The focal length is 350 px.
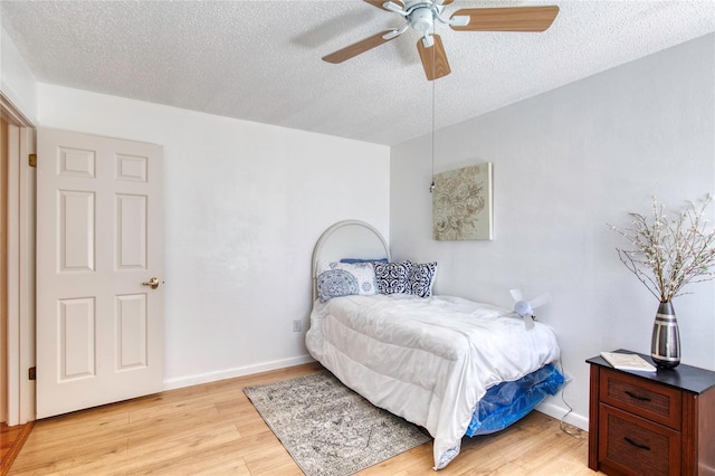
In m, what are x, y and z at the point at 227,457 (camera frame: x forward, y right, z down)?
(2.00, -0.75, 1.27)

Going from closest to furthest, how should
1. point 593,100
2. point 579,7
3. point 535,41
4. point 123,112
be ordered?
point 579,7, point 535,41, point 593,100, point 123,112

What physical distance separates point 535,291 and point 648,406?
100cm

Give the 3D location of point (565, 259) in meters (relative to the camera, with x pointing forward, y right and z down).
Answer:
(2.43, 1.46, 0.15)

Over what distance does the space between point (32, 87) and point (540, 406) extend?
13.8 ft

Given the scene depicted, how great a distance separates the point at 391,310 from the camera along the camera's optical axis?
2.66 meters

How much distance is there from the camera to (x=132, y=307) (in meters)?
2.63

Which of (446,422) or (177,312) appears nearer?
(446,422)

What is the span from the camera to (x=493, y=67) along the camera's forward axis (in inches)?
87.6

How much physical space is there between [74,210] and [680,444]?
3.76 meters

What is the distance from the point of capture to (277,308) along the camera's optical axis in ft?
11.1

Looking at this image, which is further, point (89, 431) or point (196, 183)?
point (196, 183)

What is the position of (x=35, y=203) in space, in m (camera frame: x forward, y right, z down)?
(2.38, -2.21, -0.23)

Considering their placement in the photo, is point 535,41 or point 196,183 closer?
point 535,41

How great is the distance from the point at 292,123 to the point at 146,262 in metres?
1.73

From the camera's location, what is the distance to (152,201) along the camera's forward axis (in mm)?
2709

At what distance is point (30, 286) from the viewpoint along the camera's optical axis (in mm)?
2355

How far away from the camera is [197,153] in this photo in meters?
3.01

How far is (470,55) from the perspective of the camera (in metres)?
2.08

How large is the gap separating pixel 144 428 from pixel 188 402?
0.38 metres

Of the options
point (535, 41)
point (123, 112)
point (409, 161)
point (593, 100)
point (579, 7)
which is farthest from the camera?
point (409, 161)

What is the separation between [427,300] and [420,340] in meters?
0.92

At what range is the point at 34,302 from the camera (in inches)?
93.0
